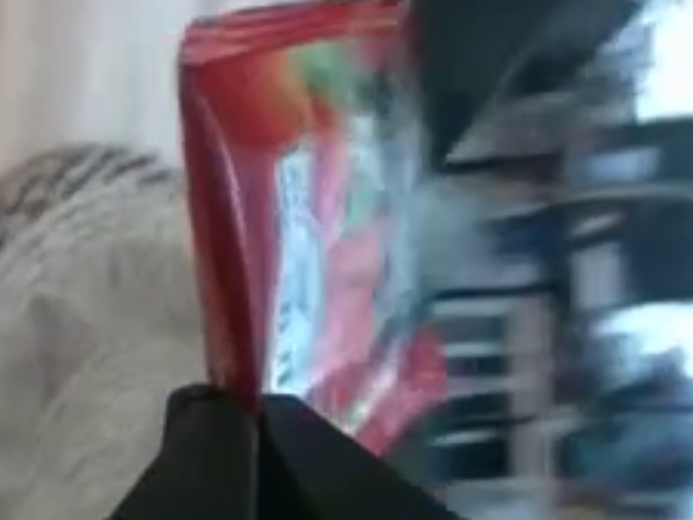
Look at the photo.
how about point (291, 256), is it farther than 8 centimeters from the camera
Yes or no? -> Yes.
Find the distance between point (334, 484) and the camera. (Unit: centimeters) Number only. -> 8.3
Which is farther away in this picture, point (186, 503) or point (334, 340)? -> point (334, 340)
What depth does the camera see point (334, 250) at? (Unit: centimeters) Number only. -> 12.5
